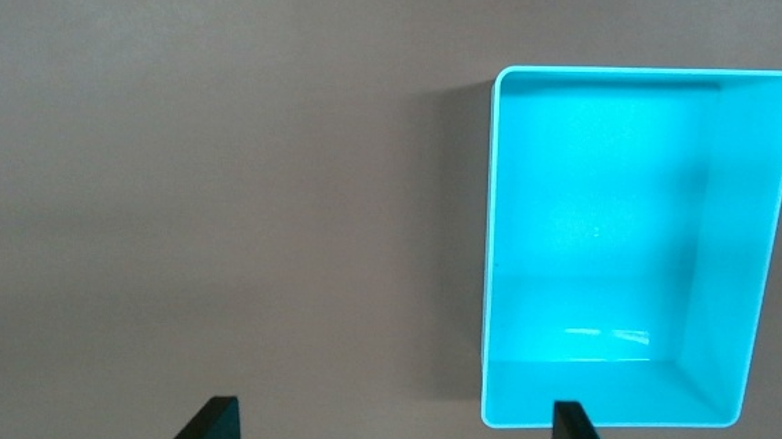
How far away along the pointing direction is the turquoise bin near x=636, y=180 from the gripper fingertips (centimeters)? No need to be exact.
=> I'd say 37 centimeters.
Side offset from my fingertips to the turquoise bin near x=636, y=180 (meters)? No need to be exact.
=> Something like 0.21 meters right.
